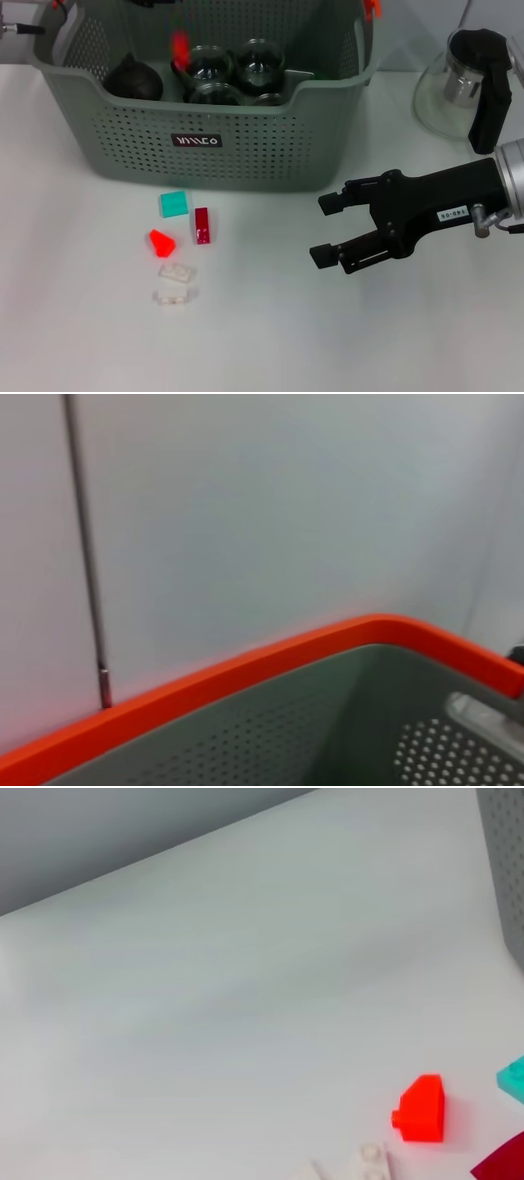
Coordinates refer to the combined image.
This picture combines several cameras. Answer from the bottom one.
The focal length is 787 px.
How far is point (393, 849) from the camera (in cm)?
60.9
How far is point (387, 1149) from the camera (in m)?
0.39
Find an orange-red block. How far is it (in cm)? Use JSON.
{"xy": [421, 1106], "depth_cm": 38.6}
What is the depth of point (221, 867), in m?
0.68
